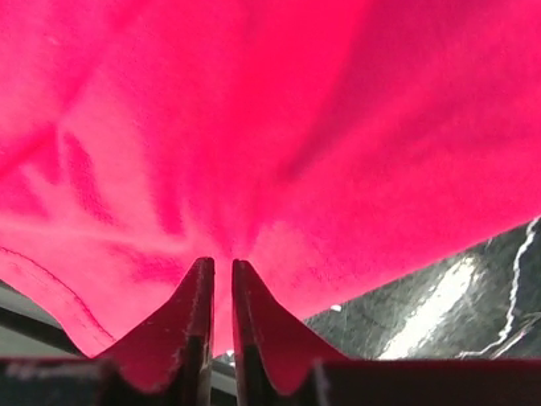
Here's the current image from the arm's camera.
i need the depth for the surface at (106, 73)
13.5 cm
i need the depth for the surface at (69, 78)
14.6 cm
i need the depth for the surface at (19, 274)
19.5 cm
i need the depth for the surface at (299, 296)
18.3 cm
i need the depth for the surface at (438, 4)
12.1 cm
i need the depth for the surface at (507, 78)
12.9 cm
